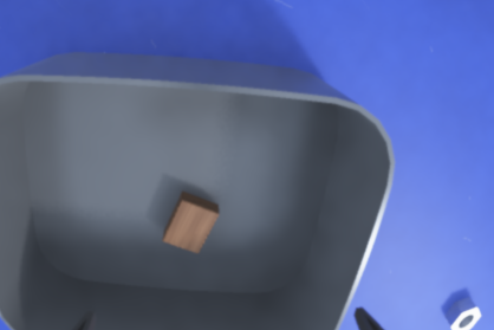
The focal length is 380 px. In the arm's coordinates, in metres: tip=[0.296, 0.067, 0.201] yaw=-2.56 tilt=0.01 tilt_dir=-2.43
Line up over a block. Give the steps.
Block: at (190, 222)
Going straight down, the gripper lands at: (216, 182)
Offset right in the image ≈ -0.017 m
Offset up in the image ≈ -0.021 m
Image right, in the arm's axes = (cos(yaw), sin(yaw)) = (cos(-2.56), sin(-2.56)) = (-0.836, -0.549)
Image up, in the arm's axes = (-sin(yaw), cos(yaw)) = (0.549, -0.836)
Move = offset right × image right + offset up × image up = -0.017 × (-0.836, -0.549) + (-0.021) × (0.549, -0.836) = (0.003, 0.027) m
Target = tip + move = (0.296, 0.067) + (0.003, 0.027) = (0.299, 0.094) m
Distance to move = √(0.003² + 0.027²) = 0.027 m
Lined up already (within 0.02 m)? 0.027 ≥ 0.02, so no
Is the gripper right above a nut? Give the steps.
Nut: at (460, 311)
Going straight down, the gripper lands at: (216, 182)
Offset right in the image ≈ 0.239 m
Offset up in the image ≈ -0.137 m
Image right, in the arm's axes = (cos(yaw), sin(yaw)) = (cos(-2.56), sin(-2.56)) = (-0.836, -0.549)
Image up, in the arm's axes = (-sin(yaw), cos(yaw)) = (0.549, -0.836)
Move = offset right × image right + offset up × image up = 0.239 × (-0.836, -0.549) + (-0.137) × (0.549, -0.836) = (-0.275, -0.017) m
Target = tip + move = (0.296, 0.067) + (-0.275, -0.017) = (0.021, 0.050) m
Distance to move = √((-0.275)² + (-0.017)²) = 0.276 m
Lined up (within 0.02 m)? 0.276 ≥ 0.02, so no
